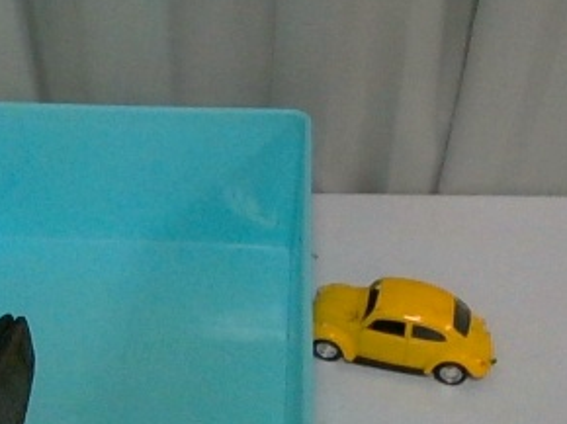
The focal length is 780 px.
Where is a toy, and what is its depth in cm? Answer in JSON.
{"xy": [401, 323], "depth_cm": 41.9}
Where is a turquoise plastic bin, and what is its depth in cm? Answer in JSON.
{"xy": [135, 342], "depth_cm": 44.9}
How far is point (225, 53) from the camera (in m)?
0.530
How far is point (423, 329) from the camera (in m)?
0.417
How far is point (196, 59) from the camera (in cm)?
53.0
